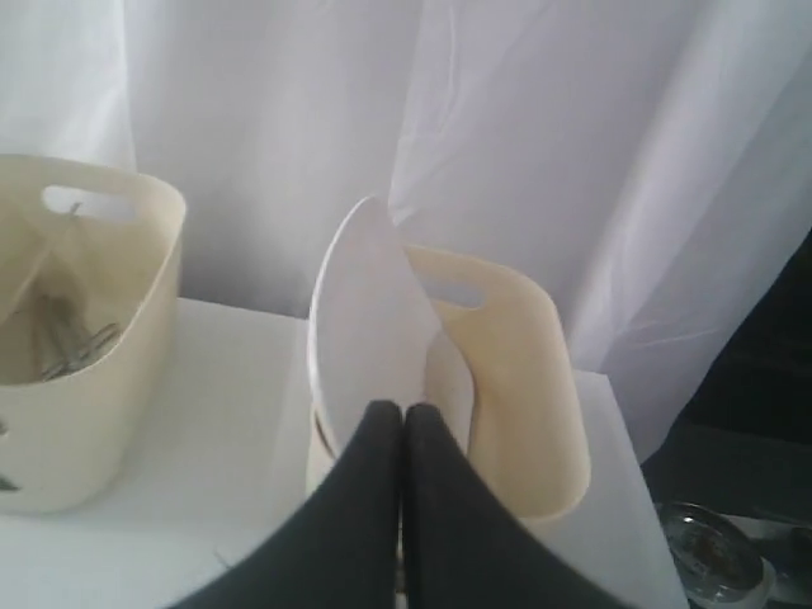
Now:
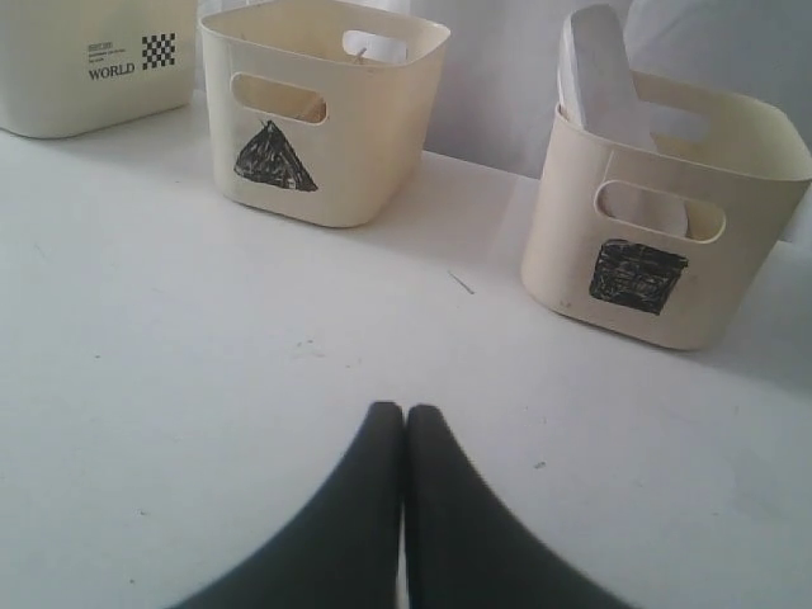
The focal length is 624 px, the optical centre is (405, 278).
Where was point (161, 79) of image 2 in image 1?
out of view
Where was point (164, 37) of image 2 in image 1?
out of view
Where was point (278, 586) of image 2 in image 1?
on the gripper
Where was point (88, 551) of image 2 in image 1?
out of view
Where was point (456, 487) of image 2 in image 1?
on the gripper
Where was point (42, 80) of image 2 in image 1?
out of view
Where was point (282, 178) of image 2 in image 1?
out of view
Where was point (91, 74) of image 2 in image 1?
out of view
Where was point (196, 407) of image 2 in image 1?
out of view
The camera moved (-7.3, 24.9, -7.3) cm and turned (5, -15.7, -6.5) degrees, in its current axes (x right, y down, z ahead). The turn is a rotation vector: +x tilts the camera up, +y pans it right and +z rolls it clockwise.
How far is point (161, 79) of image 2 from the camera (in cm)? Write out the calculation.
In image 1: out of view, so can't triangulate
Depth by eye ~ 71.2 cm
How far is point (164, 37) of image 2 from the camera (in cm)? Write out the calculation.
In image 1: out of view, so can't triangulate
Depth by eye ~ 68.5 cm
